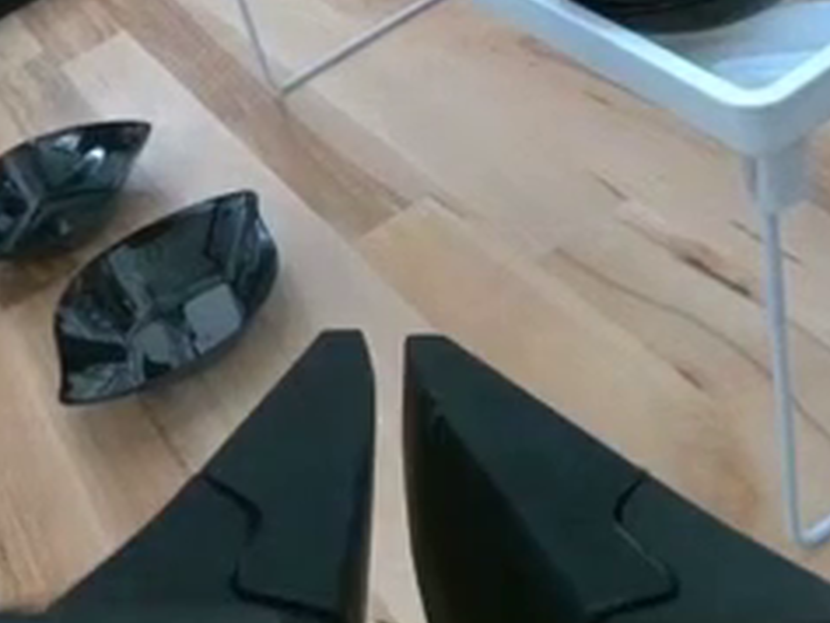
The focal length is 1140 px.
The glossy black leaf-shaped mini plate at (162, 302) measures 0.088 m across.
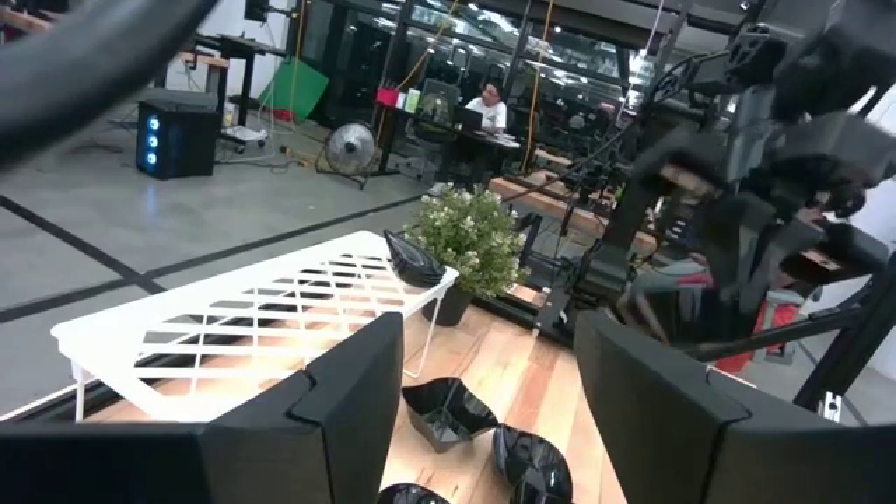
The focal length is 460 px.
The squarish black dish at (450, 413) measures 0.077 m across.
